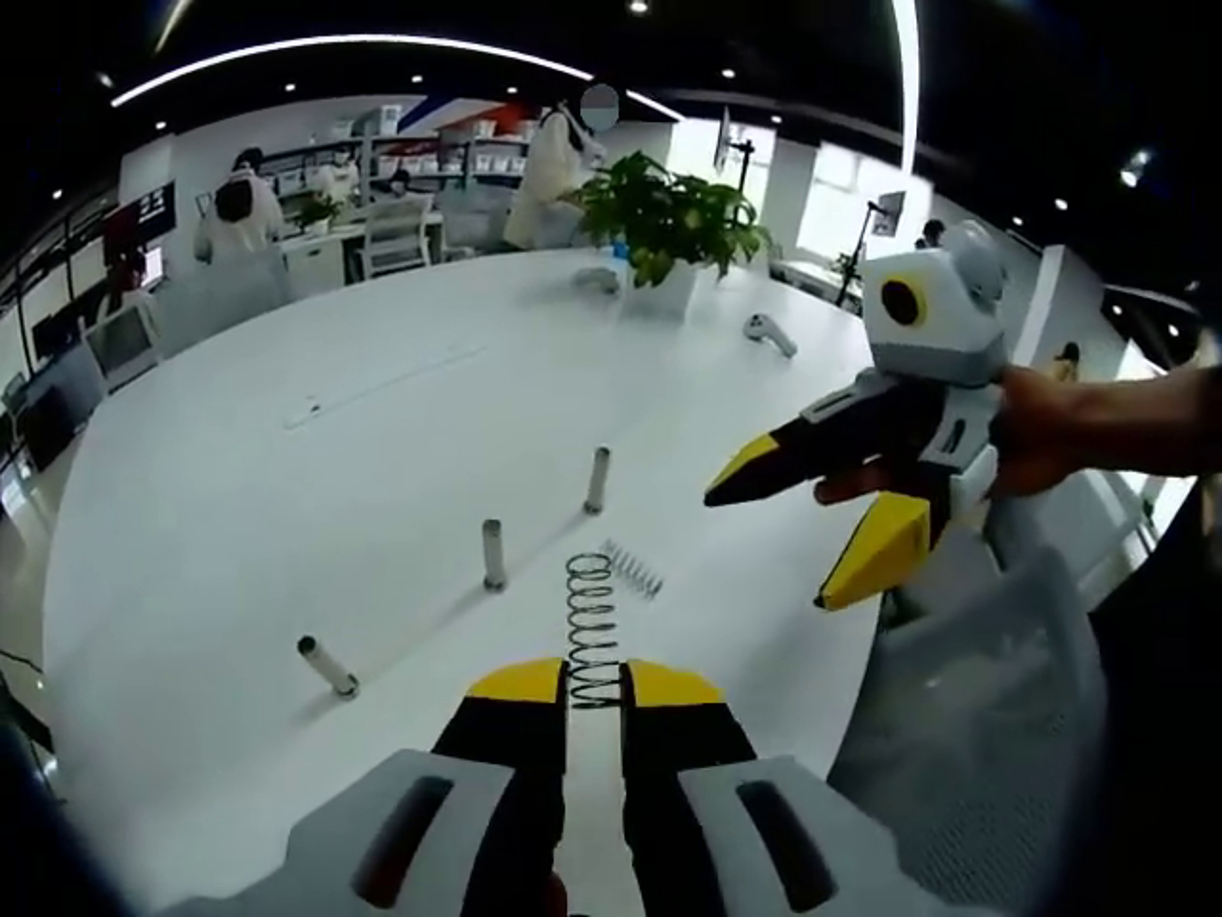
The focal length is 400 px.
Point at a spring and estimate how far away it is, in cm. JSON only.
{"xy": [631, 568], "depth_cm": 28.6}
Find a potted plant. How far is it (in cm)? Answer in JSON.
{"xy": [316, 214], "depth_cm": 207.8}
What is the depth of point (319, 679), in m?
0.179
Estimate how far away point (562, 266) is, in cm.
107.3
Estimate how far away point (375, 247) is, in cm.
215.9
